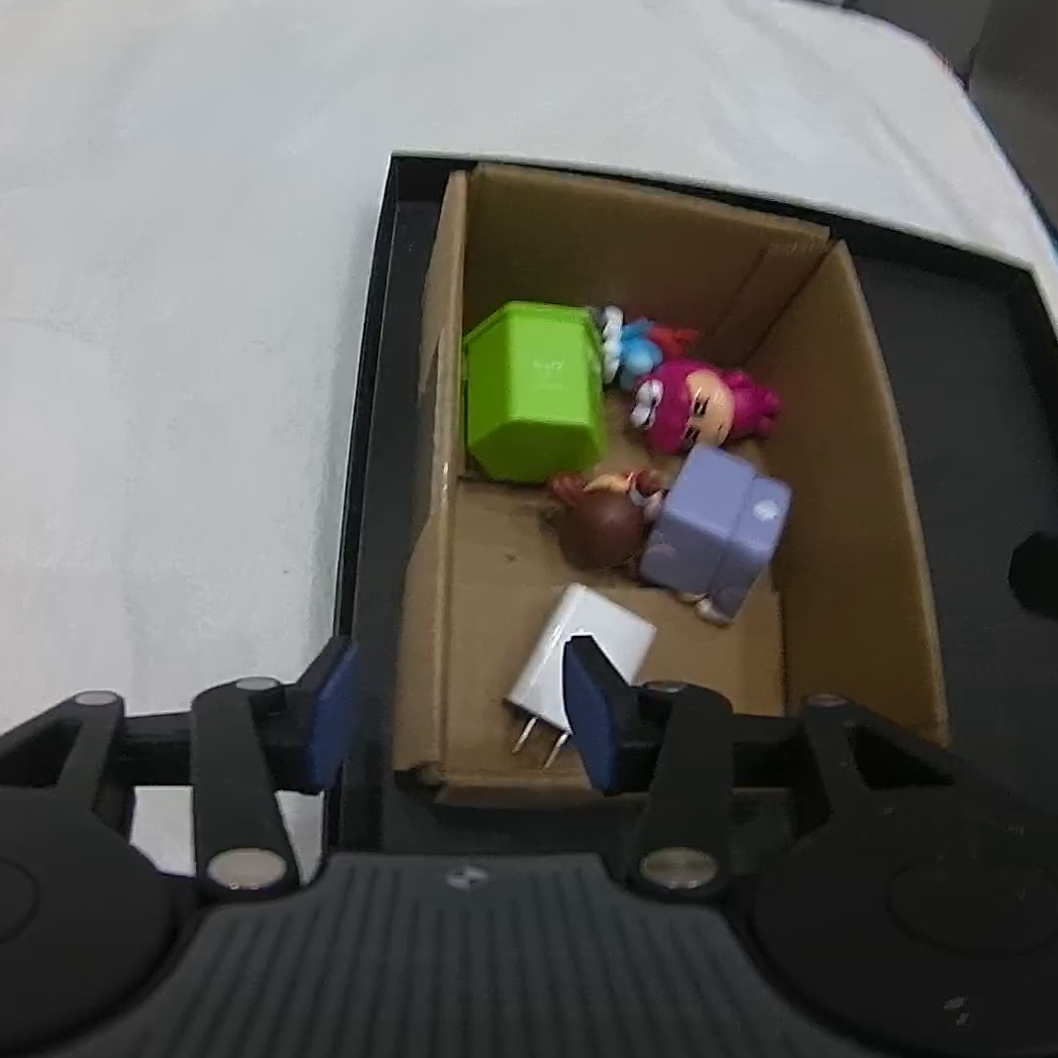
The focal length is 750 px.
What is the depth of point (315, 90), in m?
0.42
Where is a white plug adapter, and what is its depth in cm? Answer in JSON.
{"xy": [598, 615], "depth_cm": 25.1}
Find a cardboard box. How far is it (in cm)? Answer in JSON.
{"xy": [848, 451], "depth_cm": 24.7}
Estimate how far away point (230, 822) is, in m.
0.07
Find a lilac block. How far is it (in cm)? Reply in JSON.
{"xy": [719, 535], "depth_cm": 25.0}
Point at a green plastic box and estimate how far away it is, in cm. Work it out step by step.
Pixel: (536, 391)
Endpoints: (533, 303), (533, 484)
Size in pixels = 484 - 303 = 181 px
Real size ≈ 6.8 cm
Depth = focal length * real size / size in pixels = 750 * 6.8 / 181 = 28.2 cm
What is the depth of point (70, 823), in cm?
6.0
